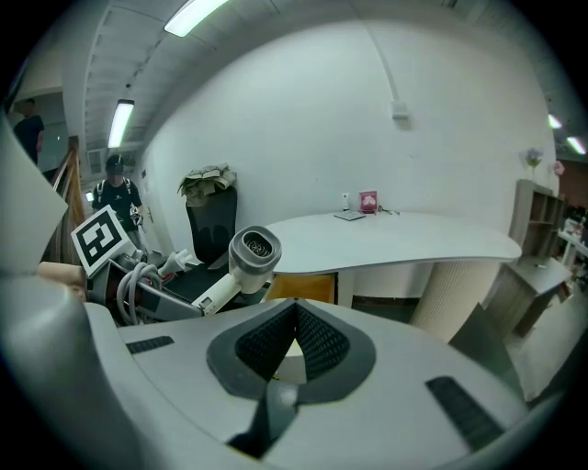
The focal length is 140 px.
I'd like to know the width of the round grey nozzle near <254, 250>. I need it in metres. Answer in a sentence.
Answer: The width of the round grey nozzle near <254, 250> is 0.065m.
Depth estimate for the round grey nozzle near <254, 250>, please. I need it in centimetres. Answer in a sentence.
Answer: In this image, the depth of the round grey nozzle near <254, 250> is roughly 17.1cm.
